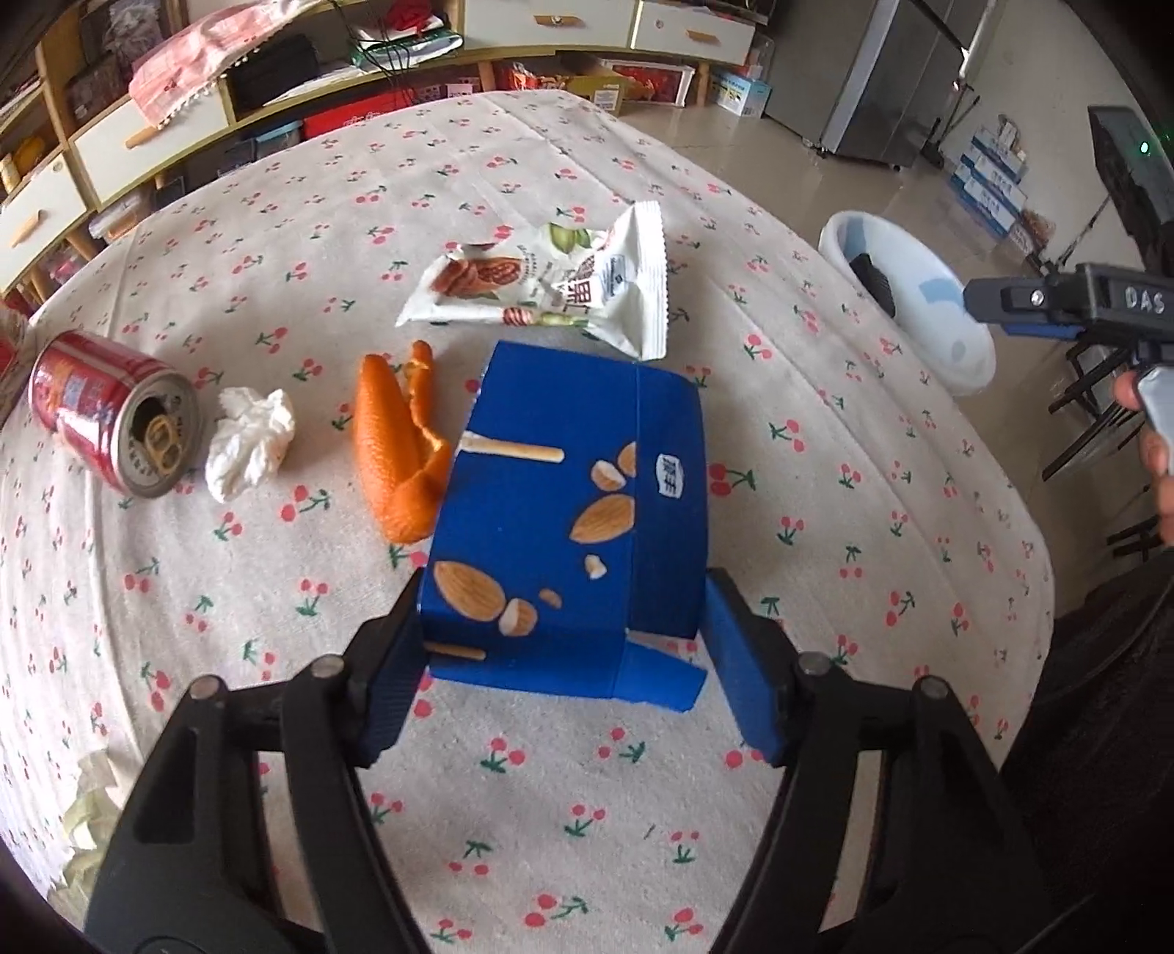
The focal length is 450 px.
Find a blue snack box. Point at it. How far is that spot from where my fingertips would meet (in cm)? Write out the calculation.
Where the fingertips would meet: at (567, 579), depth ≈ 13.1 cm
Blue snack box: at (573, 500), depth ≈ 11.6 cm
Ahead = object depth - fingertip depth = 11.6 - 13.1 = -1.5 cm
Right of the fingertips ≈ 0.2 cm
Down from the fingertips ≈ -2.5 cm
Straight-line distance = sqrt(ahead^2 + right^2 + down^2) = sqrt((-1.5)^2 + 0.2^2 + (-2.5)^2) = 2.9 cm
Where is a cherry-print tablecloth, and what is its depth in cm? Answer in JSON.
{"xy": [513, 147], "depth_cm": 23.4}
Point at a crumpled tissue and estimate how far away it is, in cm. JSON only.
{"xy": [249, 439], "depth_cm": 11.7}
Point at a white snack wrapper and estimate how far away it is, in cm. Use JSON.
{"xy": [551, 287], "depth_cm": 17.0}
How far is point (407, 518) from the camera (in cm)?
10.8
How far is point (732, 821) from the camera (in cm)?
9.6
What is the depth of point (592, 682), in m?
0.101
